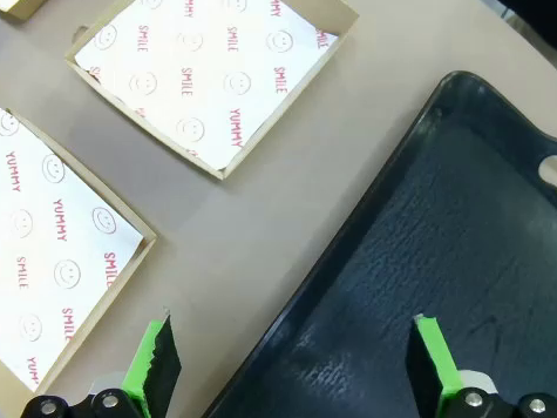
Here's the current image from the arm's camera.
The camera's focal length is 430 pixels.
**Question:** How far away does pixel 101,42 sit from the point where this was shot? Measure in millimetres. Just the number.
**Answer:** 252

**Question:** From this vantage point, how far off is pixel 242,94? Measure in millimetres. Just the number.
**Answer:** 266

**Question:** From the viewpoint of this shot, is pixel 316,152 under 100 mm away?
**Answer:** no

